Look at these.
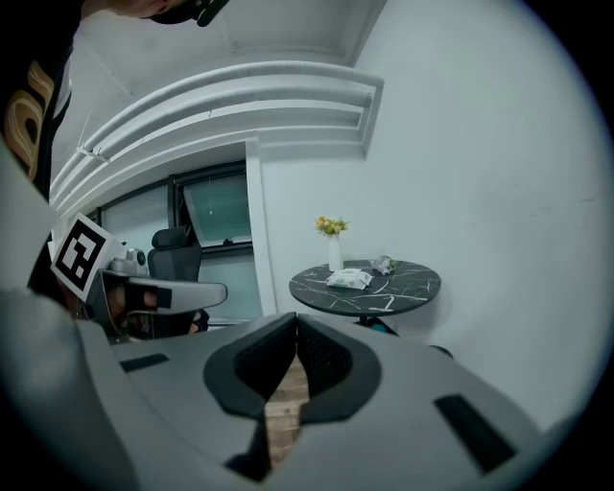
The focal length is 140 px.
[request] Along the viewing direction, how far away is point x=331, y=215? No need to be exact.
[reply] 46 inches
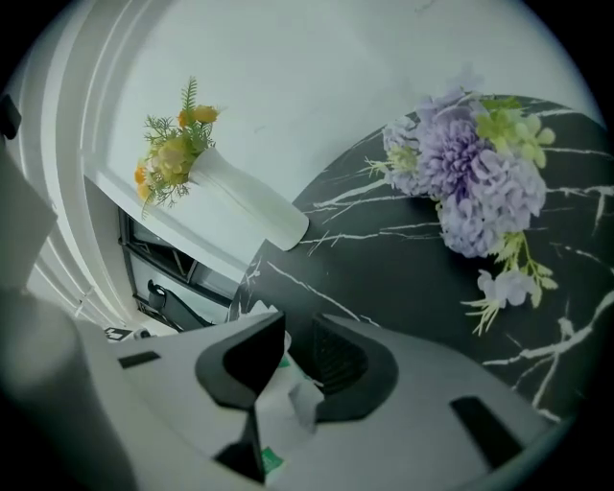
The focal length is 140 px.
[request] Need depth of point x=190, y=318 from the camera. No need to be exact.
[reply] 31 inches
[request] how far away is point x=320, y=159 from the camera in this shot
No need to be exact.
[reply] 17 inches
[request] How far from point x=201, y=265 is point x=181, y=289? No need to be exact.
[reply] 22 inches
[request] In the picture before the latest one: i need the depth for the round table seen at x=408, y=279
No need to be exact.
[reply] 23 inches
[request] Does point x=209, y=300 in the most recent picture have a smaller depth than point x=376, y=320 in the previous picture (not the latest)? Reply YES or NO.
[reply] NO
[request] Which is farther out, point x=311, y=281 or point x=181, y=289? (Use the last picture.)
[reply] Point x=181, y=289
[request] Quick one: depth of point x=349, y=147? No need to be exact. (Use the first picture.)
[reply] 45 inches
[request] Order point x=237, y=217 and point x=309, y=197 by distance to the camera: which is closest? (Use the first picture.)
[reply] Point x=309, y=197
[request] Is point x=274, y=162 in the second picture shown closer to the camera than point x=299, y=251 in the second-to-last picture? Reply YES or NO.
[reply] YES
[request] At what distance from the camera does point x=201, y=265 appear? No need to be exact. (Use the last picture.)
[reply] 45 inches
